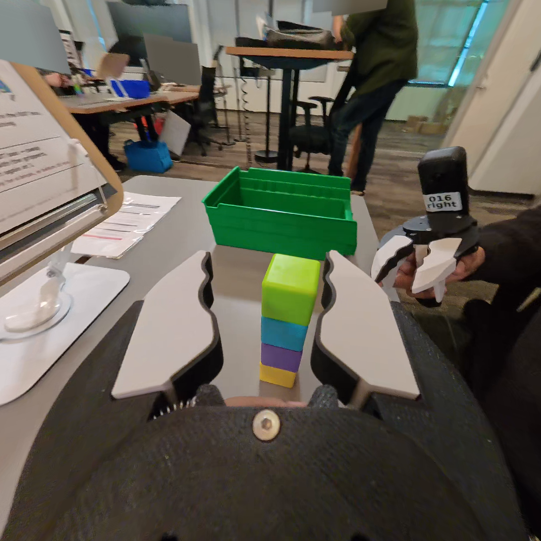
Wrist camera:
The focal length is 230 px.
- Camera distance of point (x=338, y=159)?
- approximately 2.026 meters
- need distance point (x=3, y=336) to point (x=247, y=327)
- approximately 0.322 meters
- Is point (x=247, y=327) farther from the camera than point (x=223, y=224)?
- no
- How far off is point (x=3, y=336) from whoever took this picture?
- approximately 0.302 meters
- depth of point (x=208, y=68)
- approximately 2.799 meters
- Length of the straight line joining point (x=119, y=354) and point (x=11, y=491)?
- approximately 0.282 meters
